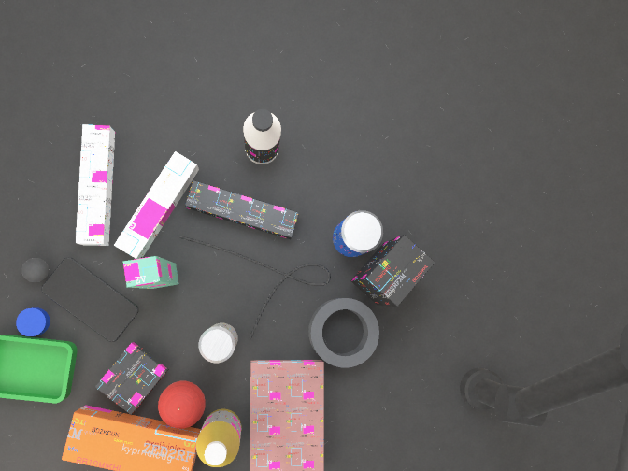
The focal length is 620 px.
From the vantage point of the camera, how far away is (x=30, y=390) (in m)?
1.01

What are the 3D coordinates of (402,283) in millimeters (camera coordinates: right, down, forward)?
(131, 71, 923)

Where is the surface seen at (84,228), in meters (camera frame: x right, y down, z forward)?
(-0.368, -0.011, 1.008)

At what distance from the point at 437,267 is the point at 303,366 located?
11.48 inches

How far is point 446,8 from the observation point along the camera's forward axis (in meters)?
1.14

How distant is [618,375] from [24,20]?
3.441ft

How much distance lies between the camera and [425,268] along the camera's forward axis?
92.8 cm

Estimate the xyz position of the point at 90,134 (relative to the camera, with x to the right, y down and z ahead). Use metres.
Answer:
(-0.364, -0.165, 1.023)

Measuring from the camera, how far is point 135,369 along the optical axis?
1.00 m

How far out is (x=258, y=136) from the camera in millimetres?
938

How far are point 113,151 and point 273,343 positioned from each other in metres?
0.42

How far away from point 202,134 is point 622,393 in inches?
34.29

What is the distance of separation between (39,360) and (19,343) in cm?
4.3

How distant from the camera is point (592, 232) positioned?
1125mm

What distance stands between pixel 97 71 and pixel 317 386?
2.131 ft

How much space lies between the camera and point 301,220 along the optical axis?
1080 millimetres

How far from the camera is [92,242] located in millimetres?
1007

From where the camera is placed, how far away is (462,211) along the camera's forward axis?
43.59 inches
